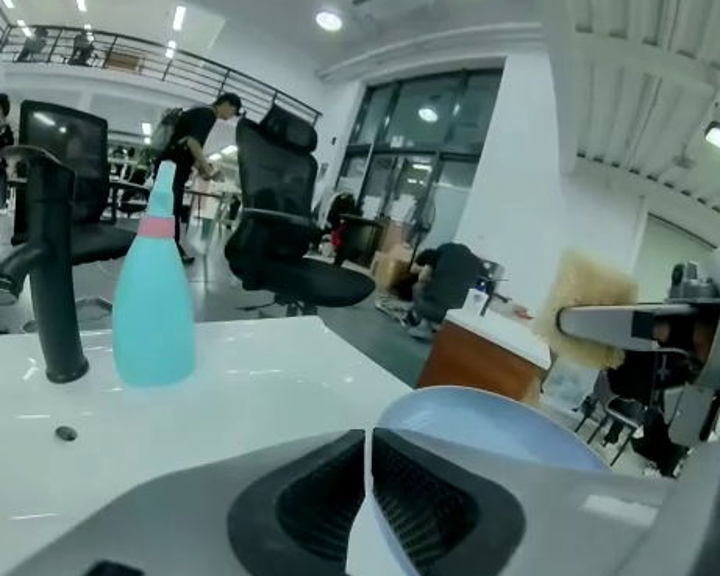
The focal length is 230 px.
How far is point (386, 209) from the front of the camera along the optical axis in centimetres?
429.4

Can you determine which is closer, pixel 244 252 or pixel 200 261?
pixel 244 252

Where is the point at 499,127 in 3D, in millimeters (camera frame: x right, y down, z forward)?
(1900, -2307, 2725)

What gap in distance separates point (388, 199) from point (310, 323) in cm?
428.9

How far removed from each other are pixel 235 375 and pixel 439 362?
0.788 metres

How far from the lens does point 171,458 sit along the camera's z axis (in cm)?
12.3

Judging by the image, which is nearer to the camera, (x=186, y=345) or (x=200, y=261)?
(x=186, y=345)

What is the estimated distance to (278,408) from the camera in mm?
210

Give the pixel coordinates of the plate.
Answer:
(500,431)

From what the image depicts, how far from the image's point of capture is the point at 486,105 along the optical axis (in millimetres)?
3098

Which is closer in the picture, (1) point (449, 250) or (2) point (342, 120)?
(1) point (449, 250)

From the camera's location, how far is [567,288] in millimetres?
152

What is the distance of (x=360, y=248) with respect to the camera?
4.646m

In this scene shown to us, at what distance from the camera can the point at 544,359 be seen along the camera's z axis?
2.017 feet

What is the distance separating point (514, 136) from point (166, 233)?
388.6cm

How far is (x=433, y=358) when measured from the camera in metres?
0.870

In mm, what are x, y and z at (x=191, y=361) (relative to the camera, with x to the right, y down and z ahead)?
(-163, 67, 195)

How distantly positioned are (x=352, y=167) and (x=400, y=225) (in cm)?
194.5
